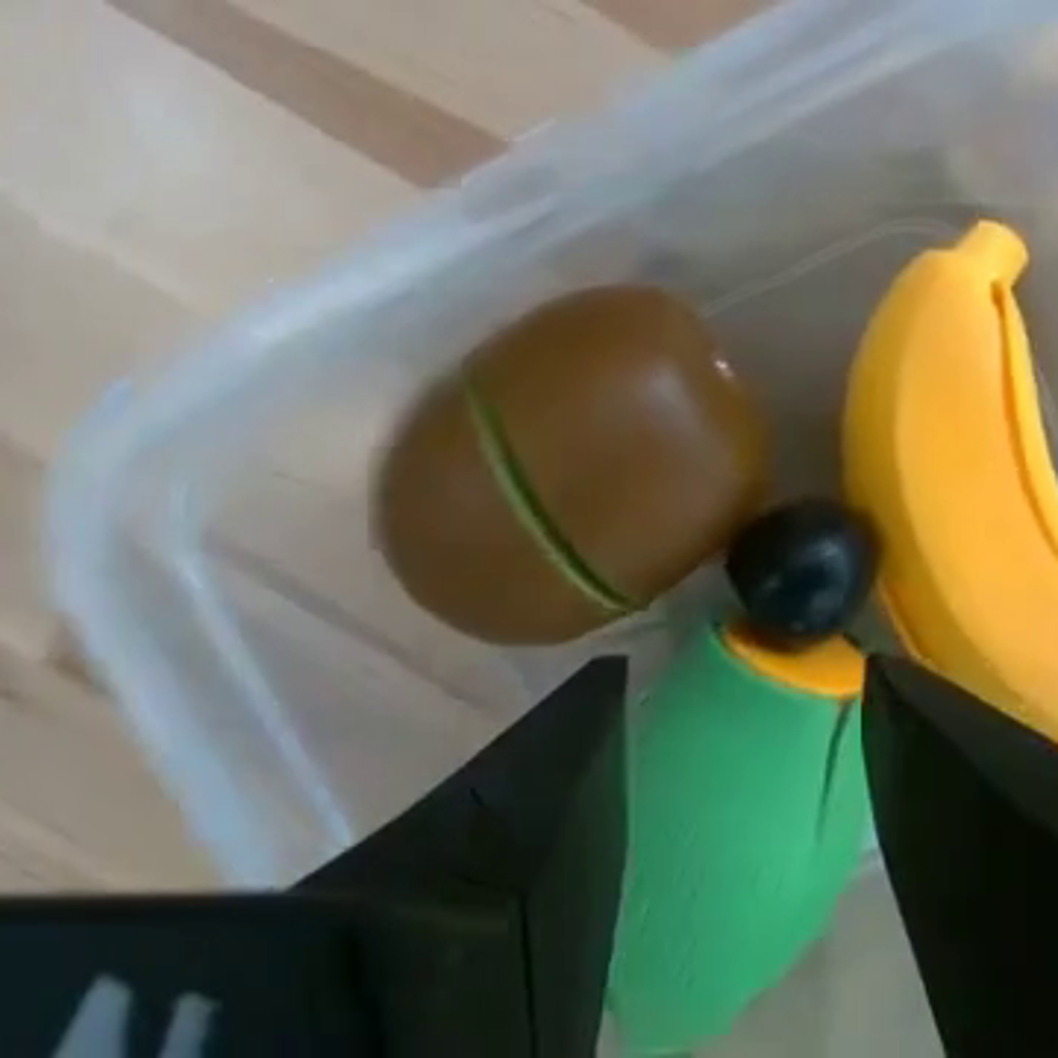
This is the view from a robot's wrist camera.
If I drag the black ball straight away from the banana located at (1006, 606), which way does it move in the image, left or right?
left
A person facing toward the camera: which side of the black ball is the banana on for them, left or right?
left
